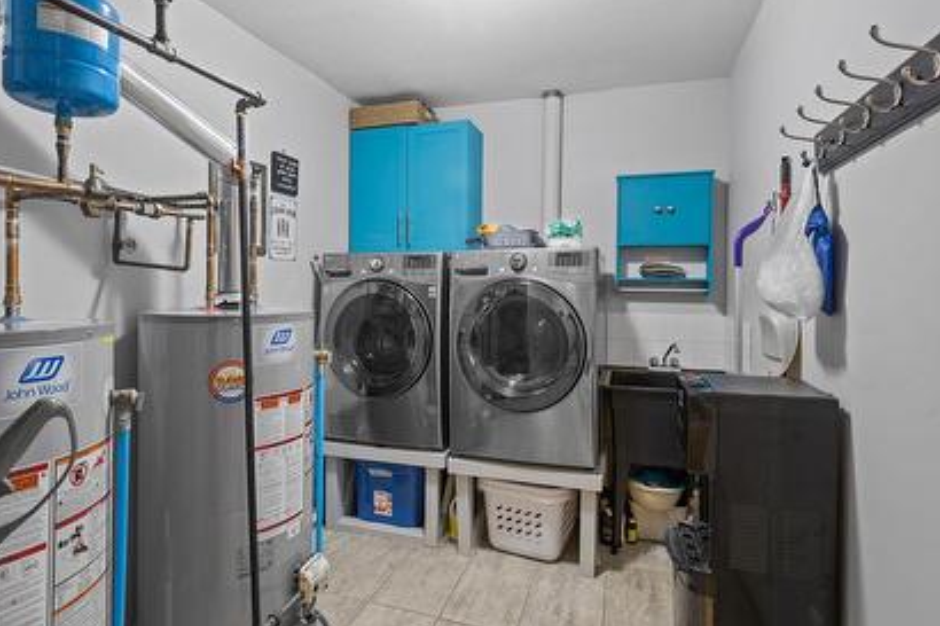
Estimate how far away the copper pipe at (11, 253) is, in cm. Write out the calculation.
Opposite edges: (12, 189), (11, 319)
Physical size ≈ 30.9 cm
Size in the image = √((12 − 11)² + (319 − 189)²) = 130 px
Focal length ≈ 500 px
Distance = focal length × physical size / size in the image = 500 × 30.9 / 130 = 118.8 cm
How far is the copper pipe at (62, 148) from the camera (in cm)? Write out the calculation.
Opposite edges: (63, 115), (63, 182)
Physical size ≈ 16.7 cm
Size in the image = 182 − 115 = 67 px
Distance = focal length × physical size / size in the image = 500 × 16.7 / 67 = 124.6 cm
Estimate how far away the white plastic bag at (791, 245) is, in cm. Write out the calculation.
Opposite edges: (803, 170), (814, 317)
Physical size ≈ 40.1 cm
Size in the image = √((814 − 803)² + (317 − 170)²) = 147 px
Distance = focal length × physical size / size in the image = 500 × 40.1 / 147 = 136.4 cm
